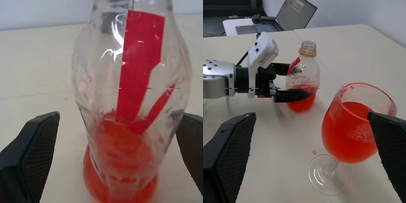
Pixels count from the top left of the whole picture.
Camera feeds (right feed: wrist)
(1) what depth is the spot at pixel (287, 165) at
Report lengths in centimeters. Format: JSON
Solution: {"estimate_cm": 28.1}
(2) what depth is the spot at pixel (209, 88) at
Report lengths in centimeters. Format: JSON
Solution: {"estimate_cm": 26.7}
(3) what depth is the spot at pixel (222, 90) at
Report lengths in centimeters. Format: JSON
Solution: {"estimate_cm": 28.3}
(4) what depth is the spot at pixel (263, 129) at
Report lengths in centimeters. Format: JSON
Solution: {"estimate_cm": 32.4}
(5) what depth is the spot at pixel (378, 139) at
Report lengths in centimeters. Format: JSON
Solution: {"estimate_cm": 9.4}
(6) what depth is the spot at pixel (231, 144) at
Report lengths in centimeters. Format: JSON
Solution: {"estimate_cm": 6.7}
